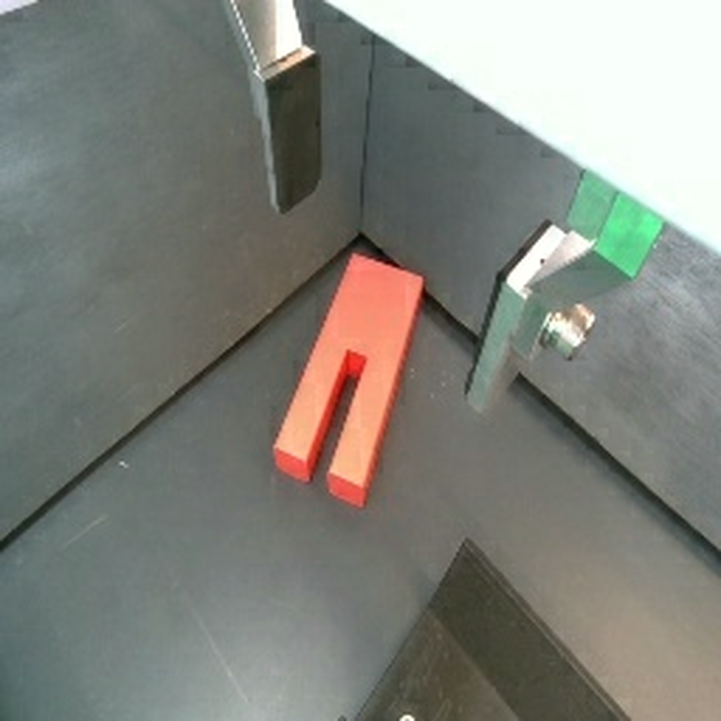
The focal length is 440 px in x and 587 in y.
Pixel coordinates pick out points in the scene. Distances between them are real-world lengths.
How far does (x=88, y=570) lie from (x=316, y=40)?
349mm

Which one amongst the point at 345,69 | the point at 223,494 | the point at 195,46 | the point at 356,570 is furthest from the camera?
the point at 345,69

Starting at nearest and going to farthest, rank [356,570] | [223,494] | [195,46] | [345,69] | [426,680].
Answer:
[426,680] < [356,570] < [223,494] < [195,46] < [345,69]

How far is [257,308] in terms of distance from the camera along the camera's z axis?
14.12 inches

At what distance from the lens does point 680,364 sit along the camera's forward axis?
0.286 m

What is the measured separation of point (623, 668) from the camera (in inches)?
9.95

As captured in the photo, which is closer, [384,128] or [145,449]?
[145,449]

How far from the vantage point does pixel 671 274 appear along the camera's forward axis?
0.290 meters

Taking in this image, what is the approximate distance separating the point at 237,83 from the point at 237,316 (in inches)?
5.38

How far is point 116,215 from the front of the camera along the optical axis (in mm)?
303

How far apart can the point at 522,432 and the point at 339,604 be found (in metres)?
0.161

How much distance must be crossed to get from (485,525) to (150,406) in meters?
0.243

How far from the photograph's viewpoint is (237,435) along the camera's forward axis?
0.321m

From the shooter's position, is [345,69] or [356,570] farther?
[345,69]

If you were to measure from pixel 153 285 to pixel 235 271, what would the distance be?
0.061 m

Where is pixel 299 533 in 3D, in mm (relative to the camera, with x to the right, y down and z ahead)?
(-34, 84, 288)

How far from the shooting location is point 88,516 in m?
0.292

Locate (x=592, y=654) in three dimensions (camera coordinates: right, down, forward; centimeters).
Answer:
(14.1, 12.8, 25.6)

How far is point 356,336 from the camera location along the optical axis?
1.093ft

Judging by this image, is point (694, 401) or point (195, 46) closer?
point (694, 401)

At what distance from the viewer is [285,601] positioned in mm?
269

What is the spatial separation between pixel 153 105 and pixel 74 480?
205 millimetres

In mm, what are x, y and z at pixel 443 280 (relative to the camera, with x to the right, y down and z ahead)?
(76, -52, 368)
